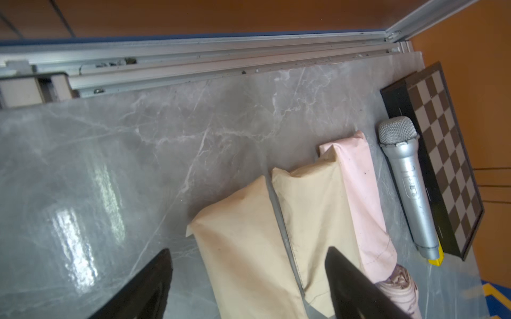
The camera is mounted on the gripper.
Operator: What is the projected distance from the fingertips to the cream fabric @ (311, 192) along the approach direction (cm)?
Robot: ~8.5 centimeters
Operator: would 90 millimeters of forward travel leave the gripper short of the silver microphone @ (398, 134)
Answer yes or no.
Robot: Yes
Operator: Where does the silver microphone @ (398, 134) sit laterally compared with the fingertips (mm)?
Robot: Right by 223 millimeters
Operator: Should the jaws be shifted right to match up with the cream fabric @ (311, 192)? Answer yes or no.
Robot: Yes
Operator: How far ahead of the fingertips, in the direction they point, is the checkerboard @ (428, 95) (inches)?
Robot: ~10.7 inches
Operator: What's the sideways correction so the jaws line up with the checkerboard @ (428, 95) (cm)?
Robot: Right by 32.3 centimeters
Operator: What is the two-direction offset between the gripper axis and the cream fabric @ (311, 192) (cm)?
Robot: Right by 6.3 centimeters; down by 2.4 centimeters
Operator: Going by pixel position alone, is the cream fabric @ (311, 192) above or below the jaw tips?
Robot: Above
